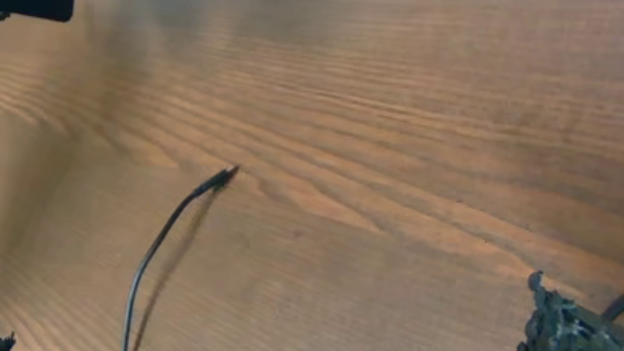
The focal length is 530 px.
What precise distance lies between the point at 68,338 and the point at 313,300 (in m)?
0.200

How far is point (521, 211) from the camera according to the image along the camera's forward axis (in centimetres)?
30.5

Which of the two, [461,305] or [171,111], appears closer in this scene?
[461,305]

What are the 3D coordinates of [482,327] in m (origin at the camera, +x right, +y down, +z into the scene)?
(0.087, 0.079, 0.285)

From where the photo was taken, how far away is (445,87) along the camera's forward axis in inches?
14.15

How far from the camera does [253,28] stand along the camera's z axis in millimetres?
461

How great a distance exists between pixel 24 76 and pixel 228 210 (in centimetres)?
37.2

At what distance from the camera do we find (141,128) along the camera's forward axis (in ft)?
1.505

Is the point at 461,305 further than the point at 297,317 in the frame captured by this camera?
No

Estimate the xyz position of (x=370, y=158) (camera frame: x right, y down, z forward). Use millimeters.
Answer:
(37, -11, 356)

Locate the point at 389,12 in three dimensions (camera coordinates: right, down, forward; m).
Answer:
(0.058, -0.125, 0.409)

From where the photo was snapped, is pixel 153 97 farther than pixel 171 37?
No

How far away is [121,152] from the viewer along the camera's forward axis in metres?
0.453

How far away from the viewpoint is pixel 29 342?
39.4 cm

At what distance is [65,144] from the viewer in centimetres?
49.2

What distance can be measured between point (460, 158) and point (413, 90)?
6.3 centimetres

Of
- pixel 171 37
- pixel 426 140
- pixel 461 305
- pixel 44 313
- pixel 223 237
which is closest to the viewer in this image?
pixel 461 305

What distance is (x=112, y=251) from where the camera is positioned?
0.405 metres

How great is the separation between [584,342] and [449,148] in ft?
0.856

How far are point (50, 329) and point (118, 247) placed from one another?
84mm

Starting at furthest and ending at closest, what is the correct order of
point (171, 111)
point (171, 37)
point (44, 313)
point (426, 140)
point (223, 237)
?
point (171, 37) → point (171, 111) → point (44, 313) → point (223, 237) → point (426, 140)

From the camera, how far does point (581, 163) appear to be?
0.306 metres

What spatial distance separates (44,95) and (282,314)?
1.293 feet
